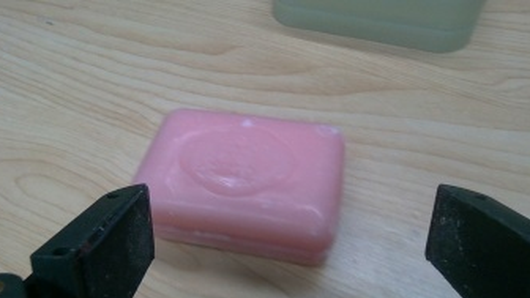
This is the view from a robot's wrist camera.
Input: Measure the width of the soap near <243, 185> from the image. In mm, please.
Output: Around 57mm, I'd say.
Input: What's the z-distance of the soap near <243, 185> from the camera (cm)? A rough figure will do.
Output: It's roughly 13cm from the lens.
